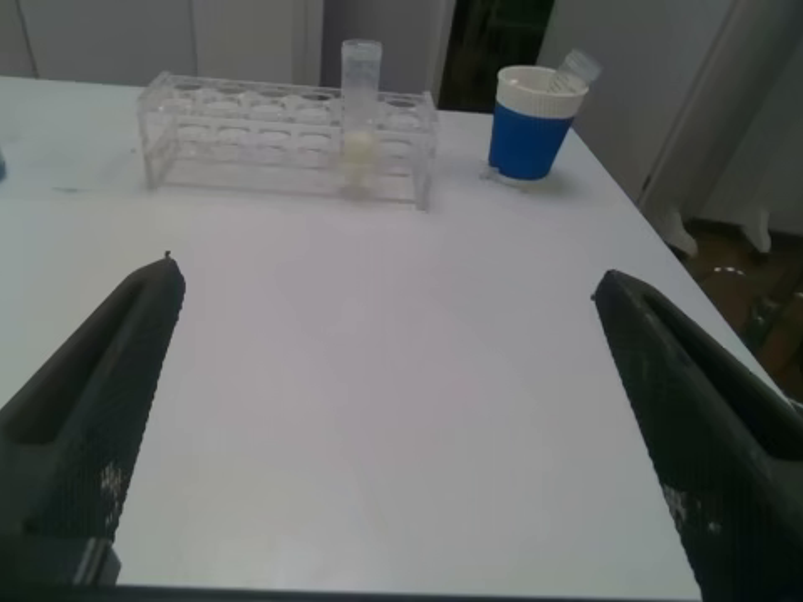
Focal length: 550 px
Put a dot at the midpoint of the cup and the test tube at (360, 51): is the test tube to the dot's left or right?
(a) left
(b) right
(a)

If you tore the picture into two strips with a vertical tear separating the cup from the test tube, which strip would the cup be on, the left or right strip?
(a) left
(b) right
(b)

